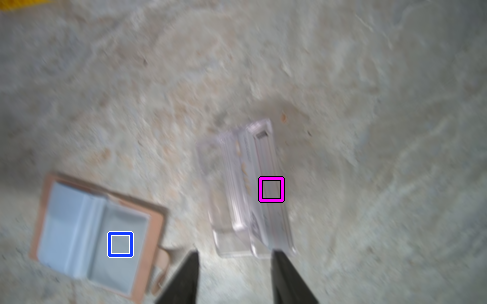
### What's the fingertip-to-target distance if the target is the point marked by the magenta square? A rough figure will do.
Close to 5 cm.

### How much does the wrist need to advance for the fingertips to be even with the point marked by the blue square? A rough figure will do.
9 cm forward.

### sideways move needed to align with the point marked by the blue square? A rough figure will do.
About 15 cm left.

